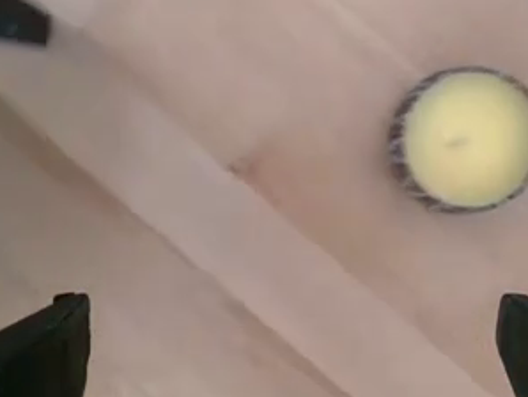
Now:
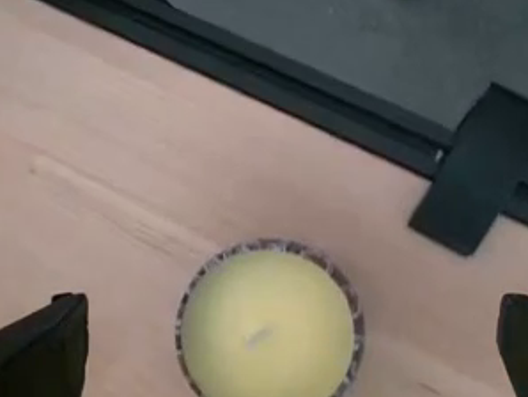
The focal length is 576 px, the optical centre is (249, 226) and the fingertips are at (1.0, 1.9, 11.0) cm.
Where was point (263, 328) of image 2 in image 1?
[464, 137]
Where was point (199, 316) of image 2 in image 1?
[424, 114]
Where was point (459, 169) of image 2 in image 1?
out of view
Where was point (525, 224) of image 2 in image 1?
out of view
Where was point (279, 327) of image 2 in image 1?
[478, 140]
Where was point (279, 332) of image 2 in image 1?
[476, 143]
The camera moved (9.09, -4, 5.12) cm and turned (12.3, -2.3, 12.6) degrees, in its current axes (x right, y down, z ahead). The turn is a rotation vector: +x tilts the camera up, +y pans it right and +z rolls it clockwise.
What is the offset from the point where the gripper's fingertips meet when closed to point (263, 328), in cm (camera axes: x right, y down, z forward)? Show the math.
In image 1: (464, 137)
Lens distortion: small
Without the rotation = (464, 137) rotated by (-12.3, 2.3, -12.6) degrees = (475, 213)
Shift in x = 475 - 263 = 212 px
Pixels from centre = 475 - 249 = 226 px
Depth = (focal length · move right - pixels from centre · move ahead) / shift = (576 · 9.09 - 226 · 5.12) / 212 = (5235.84 - 1157.12) / 212 = 4078.72 / 212 = 19.2 cm
Right of the camera = (x - centre x) · depth / focal length = (263 - 249) · 19.2 / 576 = 0.5 cm
Down from the camera = (y - centre y) · depth / focal length = (328 - 226) · 19.2 / 576 = 3.4 cm
Offset = (right, down, depth) - fingertips = (0.5, 3.4, 19.2) - (1.0, 1.9, 11.0) = (-0.5, 1.5, 8.2) cm
If I closed now, would that point be between the fingertips? no
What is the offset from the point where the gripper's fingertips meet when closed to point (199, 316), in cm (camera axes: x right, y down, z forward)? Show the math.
In image 1: (424, 114)
Lens distortion: small
Without the rotation = (424, 114) rotated by (-12.3, 2.3, -12.6) degrees = (430, 200)
Shift in x = 430 - 199 = 231 px
Pixels from centre = 430 - 249 = 181 px
Depth = (focal length · move right - pixels from centre · move ahead) / shift = (576 · 9.09 - 181 · 5.12) / 231 = (5235.84 - 926.72) / 231 = 4309.12 / 231 = 18.7 cm
Right of the camera = (x - centre x) · depth / focal length = (199 - 249) · 18.7 / 576 = -1.6 cm
Down from the camera = (y - centre y) · depth / focal length = (316 - 226) · 18.7 / 576 = 2.9 cm
Offset = (right, down, depth) - fingertips = (-1.6, 2.9, 18.7) - (1.0, 1.9, 11.0) = (-2.6, 1.0, 7.7) cm
If I closed now, would that point be between the fingertips? no
